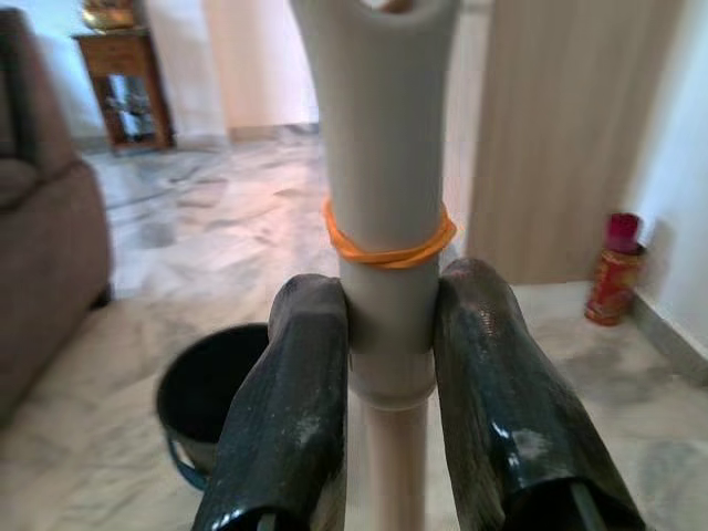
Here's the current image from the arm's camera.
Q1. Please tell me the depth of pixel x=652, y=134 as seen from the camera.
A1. Estimated at 115.8 centimeters.

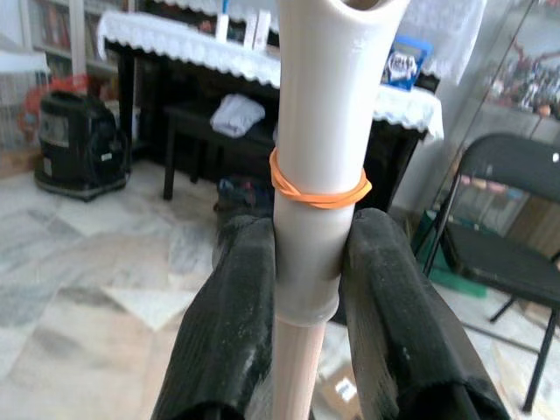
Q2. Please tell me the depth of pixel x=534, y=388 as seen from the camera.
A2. Estimated at 104.6 centimeters.

